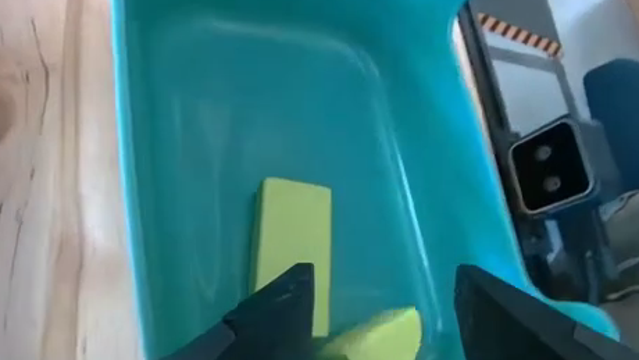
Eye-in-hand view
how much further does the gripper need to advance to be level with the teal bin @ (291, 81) 133 mm
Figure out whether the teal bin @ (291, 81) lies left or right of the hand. left
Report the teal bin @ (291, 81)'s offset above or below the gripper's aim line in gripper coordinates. 39 mm up
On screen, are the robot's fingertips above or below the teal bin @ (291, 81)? below
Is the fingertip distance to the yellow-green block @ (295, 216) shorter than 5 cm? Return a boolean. false
